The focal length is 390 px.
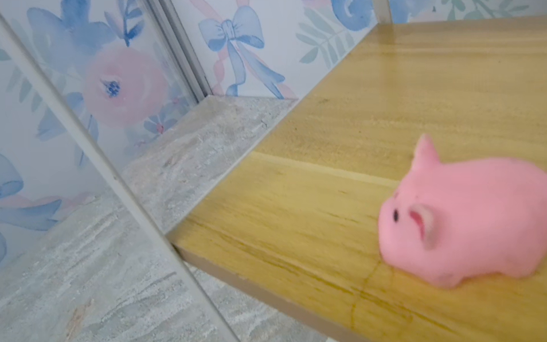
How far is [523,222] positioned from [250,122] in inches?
20.79

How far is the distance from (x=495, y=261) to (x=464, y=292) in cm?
1.4

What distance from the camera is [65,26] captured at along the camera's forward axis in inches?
24.36

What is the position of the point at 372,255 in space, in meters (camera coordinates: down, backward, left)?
(0.026, -0.122, -0.032)

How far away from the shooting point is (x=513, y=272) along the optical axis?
0.09m

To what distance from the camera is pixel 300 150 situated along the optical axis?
0.18 m

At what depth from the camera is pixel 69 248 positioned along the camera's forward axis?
51.2cm

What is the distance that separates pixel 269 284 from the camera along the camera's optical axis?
129mm

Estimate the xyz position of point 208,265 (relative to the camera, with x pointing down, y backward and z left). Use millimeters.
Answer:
(35, -153, 25)

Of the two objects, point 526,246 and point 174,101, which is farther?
point 174,101

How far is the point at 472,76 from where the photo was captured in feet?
0.59

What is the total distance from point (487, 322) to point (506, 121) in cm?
8.6

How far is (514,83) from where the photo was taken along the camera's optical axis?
16.3cm

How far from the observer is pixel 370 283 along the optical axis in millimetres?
114

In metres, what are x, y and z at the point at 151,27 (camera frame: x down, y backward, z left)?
(-0.231, -0.716, 0.207)

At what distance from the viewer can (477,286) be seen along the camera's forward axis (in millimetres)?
100

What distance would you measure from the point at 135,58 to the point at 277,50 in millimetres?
255

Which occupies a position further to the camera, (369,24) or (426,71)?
(369,24)

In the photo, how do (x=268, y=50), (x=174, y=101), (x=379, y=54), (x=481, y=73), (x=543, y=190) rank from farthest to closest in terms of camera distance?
(x=174, y=101), (x=268, y=50), (x=379, y=54), (x=481, y=73), (x=543, y=190)

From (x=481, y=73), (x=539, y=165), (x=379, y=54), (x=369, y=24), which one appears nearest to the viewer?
(x=539, y=165)

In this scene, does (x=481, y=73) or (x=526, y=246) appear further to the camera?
(x=481, y=73)

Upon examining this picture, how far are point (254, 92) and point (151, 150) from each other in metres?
0.20

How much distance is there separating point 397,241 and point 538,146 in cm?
7.3
